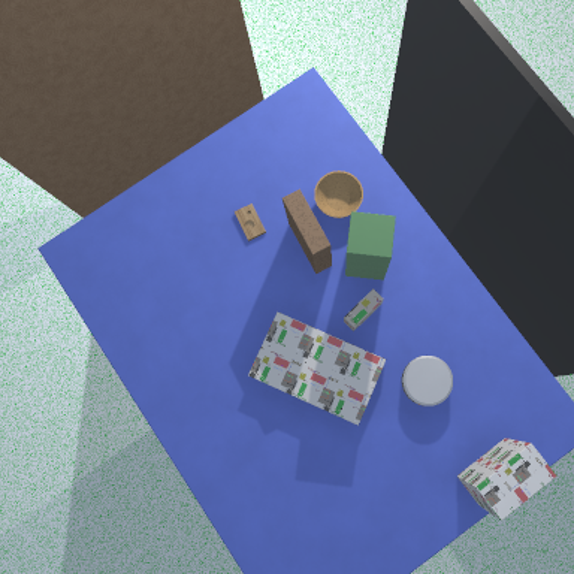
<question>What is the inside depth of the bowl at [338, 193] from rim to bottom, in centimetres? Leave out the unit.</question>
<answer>3</answer>
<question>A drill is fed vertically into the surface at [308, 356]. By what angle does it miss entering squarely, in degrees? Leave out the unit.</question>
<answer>0</answer>
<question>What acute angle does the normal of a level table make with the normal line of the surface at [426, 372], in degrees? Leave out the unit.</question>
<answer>0</answer>
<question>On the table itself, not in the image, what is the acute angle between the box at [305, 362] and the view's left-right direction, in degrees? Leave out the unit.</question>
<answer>25</answer>
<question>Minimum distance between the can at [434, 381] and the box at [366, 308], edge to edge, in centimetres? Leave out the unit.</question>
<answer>11</answer>
